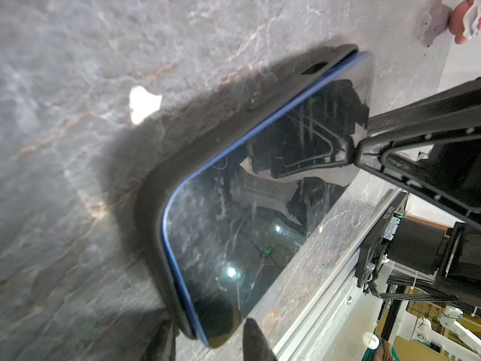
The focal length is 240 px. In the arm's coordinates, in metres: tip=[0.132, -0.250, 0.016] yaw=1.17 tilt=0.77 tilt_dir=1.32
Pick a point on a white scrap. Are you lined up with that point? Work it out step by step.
White scrap: at (145, 103)
Spot straight below the gripper: (203, 329)
Error right in the picture ≈ -0.011 m
Error up in the picture ≈ 0.078 m
Picture right, in the arm's axes = (cos(yaw), sin(yaw)) = (cos(1.17), sin(1.17)) = (0.390, 0.921)
Picture up, in the arm's axes = (-sin(yaw), cos(yaw)) = (-0.921, 0.390)
Move = error right * picture right + error up * picture up = -0.011 * (0.390, 0.921) + 0.078 * (-0.921, 0.390) = (-0.076, 0.020) m
Target = tip + move = (0.132, -0.250) + (-0.076, 0.020) = (0.056, -0.230) m
Distance to move = sqrt((-0.076)^2 + 0.020^2) = 0.079 m
Lined up (within 0.02 m)? 0.079 >= 0.02, so no
